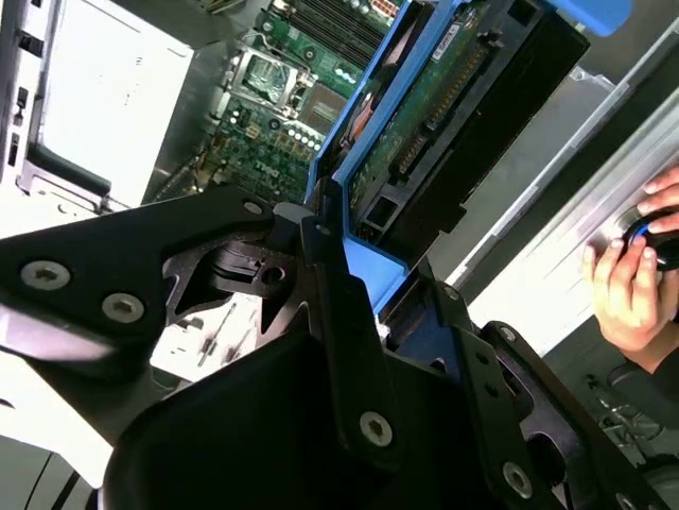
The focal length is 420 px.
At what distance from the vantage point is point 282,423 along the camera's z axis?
0.07 meters

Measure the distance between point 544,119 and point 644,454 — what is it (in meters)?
1.87

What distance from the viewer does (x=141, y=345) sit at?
0.213 ft

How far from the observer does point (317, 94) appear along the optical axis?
40.1 cm

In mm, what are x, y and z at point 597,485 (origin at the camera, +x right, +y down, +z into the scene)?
(52, 46, 83)

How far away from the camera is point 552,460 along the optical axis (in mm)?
97

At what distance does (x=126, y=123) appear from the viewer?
28.3 centimetres

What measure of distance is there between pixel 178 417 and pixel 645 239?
52.3 cm

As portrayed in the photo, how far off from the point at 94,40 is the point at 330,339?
275mm

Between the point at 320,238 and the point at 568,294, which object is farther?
the point at 568,294

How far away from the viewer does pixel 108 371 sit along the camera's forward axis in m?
0.07

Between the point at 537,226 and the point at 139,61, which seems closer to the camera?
the point at 139,61

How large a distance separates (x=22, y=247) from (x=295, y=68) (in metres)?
0.36

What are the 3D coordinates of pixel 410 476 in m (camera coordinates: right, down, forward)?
(0.012, 0.036, 0.068)

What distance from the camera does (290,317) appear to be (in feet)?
0.33

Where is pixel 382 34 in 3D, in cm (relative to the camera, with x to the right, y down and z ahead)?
(3.9, -19.4, 37.0)

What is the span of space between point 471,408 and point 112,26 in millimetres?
289

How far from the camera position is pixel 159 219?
0.09m

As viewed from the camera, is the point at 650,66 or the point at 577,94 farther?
the point at 577,94

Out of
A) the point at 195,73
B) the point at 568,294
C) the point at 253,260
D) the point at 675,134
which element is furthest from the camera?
the point at 568,294

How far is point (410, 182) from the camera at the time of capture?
0.433ft

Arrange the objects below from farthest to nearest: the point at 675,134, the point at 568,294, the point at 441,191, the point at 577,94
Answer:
1. the point at 568,294
2. the point at 675,134
3. the point at 577,94
4. the point at 441,191
